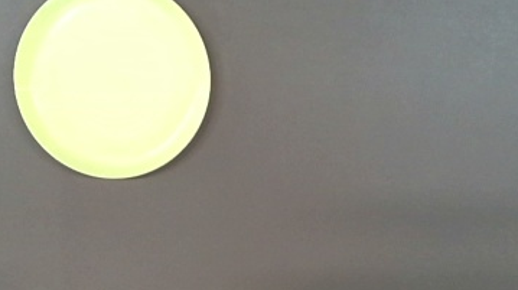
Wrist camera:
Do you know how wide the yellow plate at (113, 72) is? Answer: 18cm
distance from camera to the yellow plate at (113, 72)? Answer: 54cm
